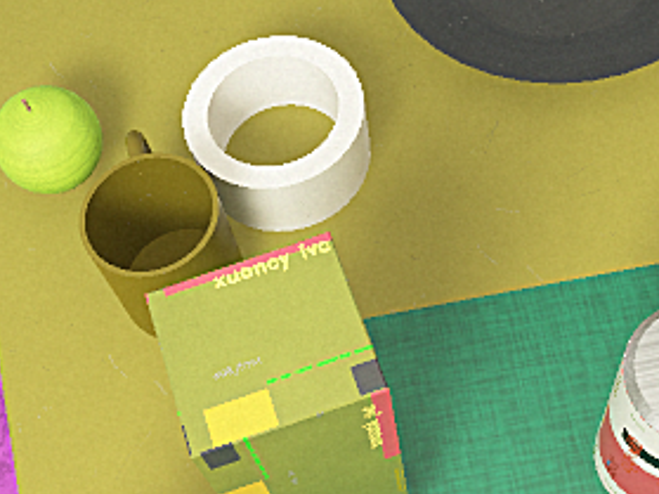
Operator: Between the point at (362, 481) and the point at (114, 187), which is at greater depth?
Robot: The point at (114, 187) is further away.
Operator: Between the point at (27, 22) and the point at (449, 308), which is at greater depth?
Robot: The point at (27, 22) is further away.
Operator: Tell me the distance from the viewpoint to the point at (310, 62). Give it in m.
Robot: Its depth is about 0.637 metres.
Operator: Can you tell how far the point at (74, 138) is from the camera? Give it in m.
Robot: Somewhere near 0.631 metres.
